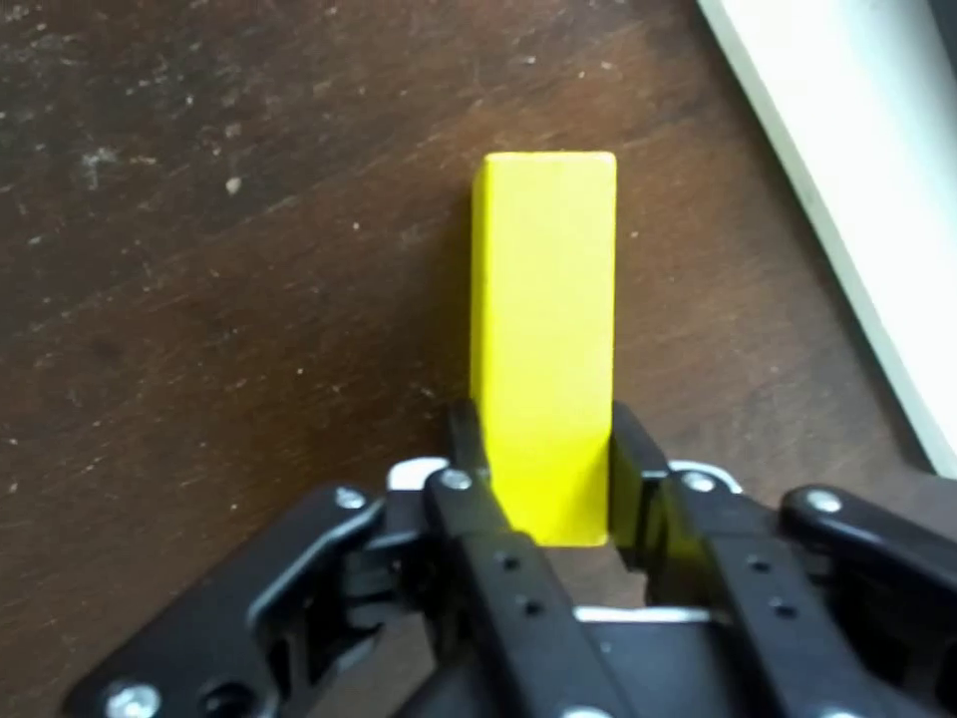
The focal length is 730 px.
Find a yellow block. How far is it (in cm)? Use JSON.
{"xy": [548, 310], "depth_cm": 15.1}
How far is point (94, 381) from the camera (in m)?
0.166
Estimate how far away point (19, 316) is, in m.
0.164
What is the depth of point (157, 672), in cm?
8.3
